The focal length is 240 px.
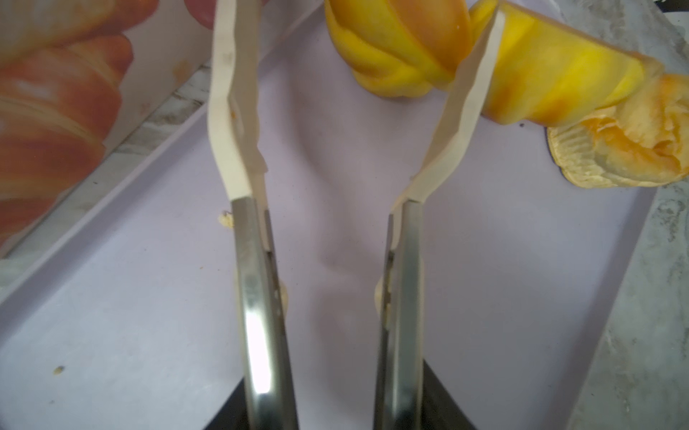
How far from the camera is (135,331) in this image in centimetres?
10.7

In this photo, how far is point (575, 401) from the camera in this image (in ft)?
0.504

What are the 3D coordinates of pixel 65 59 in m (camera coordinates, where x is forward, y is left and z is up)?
(0.072, 0.081, 0.043)

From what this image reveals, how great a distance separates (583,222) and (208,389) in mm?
269

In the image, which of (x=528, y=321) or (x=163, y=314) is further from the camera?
(x=528, y=321)

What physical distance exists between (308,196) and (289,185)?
0.44 inches

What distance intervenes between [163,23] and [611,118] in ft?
0.801

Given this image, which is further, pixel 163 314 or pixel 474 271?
pixel 474 271

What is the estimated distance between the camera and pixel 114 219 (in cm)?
10.6

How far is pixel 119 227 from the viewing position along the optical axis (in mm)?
108

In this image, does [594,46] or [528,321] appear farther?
[528,321]

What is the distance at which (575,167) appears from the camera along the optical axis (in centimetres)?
17.2

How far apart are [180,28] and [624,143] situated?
24.5 cm

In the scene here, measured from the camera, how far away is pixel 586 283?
0.590ft

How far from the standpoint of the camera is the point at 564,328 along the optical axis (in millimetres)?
171

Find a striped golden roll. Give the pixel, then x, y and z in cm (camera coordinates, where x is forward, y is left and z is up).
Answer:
[395, 48], at (10.1, -2.4, 6.5)

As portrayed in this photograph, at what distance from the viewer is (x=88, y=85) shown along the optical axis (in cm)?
8.3

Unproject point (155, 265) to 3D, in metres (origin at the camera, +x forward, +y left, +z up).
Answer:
(0.111, 0.085, -0.023)
